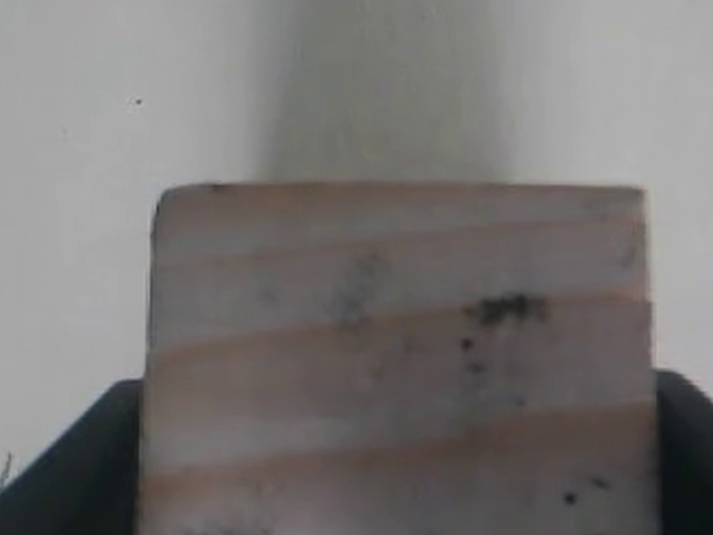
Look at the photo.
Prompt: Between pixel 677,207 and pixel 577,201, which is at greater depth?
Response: pixel 677,207

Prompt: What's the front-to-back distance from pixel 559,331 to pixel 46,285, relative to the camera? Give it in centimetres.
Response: 20.9

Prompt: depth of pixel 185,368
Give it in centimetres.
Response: 10.2

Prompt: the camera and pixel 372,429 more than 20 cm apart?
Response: No

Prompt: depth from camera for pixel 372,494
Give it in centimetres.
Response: 9.2

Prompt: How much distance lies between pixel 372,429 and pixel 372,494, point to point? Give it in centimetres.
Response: 1.0

